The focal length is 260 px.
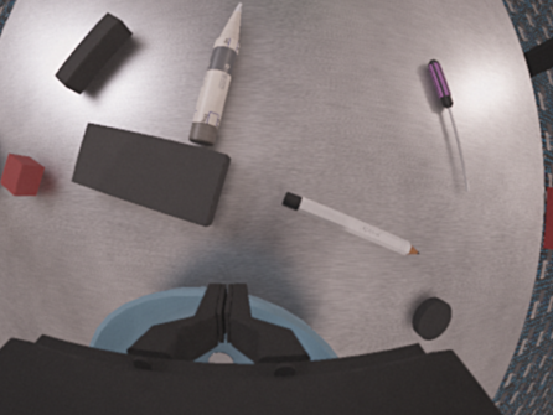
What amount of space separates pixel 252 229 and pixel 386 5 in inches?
9.40

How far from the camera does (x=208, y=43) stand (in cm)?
17.6

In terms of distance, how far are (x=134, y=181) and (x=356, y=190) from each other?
6.07 inches

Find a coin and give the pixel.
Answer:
[220, 358]

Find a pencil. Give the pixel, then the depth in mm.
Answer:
[347,223], 174 mm

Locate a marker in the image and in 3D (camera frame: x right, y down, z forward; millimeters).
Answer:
(216, 84), at (-39, -83, 159)

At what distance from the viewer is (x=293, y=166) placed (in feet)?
0.593

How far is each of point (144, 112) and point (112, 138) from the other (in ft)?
0.115

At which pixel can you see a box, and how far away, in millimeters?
(151, 172), 157 millimeters

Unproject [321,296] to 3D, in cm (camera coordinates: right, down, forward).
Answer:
(3.4, 6.5, 18.4)

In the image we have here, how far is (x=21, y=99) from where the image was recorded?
16.6 cm

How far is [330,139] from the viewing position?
18.1 centimetres

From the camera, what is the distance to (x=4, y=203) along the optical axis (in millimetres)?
168

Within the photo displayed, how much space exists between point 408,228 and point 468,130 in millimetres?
111

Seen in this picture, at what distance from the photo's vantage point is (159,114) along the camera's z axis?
6.91 inches

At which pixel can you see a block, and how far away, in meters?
[92,53], 0.149 meters

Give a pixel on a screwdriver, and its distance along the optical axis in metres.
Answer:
(446, 104), 0.176 metres

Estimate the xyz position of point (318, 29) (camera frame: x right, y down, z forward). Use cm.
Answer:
(3.7, -14.5, 17.9)

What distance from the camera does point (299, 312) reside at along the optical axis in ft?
0.603

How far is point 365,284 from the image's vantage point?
0.185m
